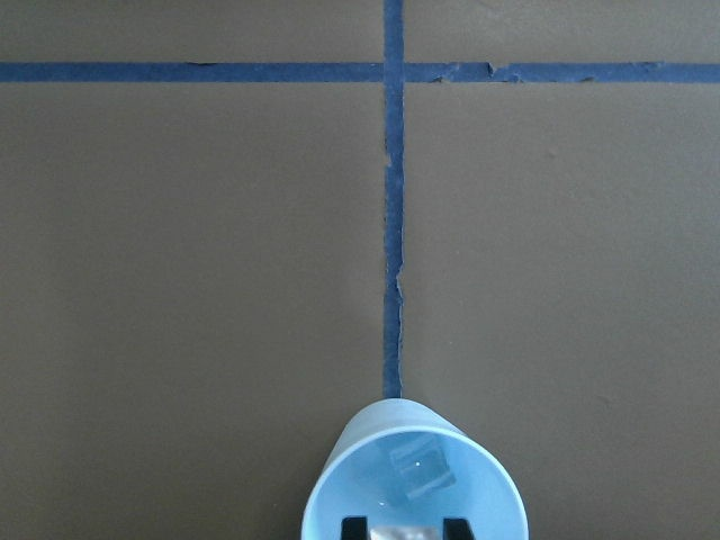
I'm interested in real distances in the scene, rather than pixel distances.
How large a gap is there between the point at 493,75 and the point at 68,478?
0.292 metres

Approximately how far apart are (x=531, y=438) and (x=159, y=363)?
189 millimetres

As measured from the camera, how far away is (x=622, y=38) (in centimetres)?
26.1

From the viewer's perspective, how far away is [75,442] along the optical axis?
0.258 meters

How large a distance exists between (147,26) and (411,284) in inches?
7.24

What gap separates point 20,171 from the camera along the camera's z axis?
0.848 ft

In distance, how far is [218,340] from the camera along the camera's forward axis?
0.259m

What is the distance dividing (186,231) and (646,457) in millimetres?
257

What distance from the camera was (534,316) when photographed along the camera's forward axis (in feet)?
0.854

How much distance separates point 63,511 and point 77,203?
15.4 cm

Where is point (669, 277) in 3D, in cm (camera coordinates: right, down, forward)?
(15.5, 0.5, 26.1)

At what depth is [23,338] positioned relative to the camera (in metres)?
0.258

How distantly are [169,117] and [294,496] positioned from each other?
199 mm

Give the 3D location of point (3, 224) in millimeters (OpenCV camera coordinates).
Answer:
(-178, -22, 258)

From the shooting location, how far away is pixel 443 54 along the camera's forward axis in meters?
0.260

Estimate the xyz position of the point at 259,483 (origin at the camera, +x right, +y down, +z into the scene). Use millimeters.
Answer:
(-51, 107, 259)

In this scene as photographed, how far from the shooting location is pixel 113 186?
259mm

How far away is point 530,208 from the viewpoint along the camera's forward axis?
0.260 metres
